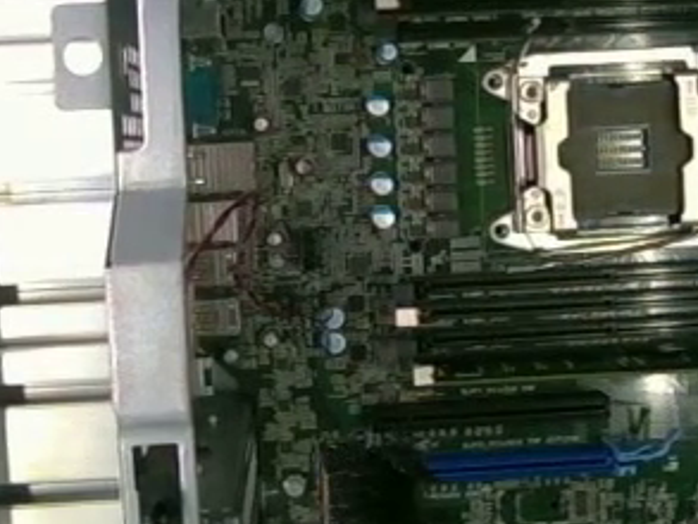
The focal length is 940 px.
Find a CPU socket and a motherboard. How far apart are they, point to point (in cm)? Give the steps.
CPU socket: pixel (622, 129), depth ≈ 35.0 cm
Motherboard: pixel (584, 210), depth ≈ 35.0 cm
Difference in the image plane ≈ 3.3 cm
Depth difference = 35.0 - 35.0 = 0.0 cm
Total distance = √(difference in the image plane² + depth difference²) = √(3.3² + 0.0²) = 3.3 cm
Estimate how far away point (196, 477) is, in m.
0.204
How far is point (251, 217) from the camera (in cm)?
34.1
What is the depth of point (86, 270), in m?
0.369
